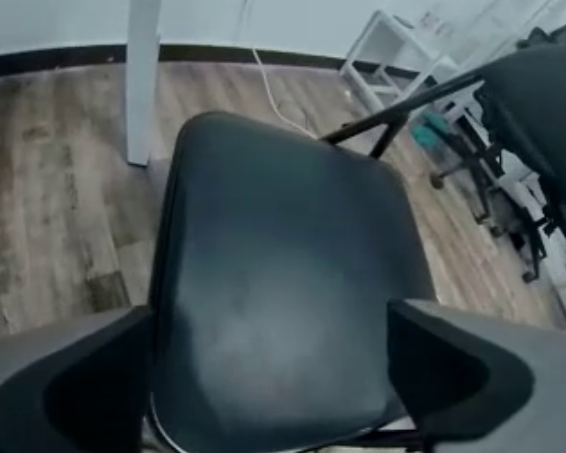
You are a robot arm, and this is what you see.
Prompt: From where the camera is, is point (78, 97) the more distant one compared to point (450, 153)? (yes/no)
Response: No.

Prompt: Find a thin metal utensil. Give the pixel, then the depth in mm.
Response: Not in this picture.

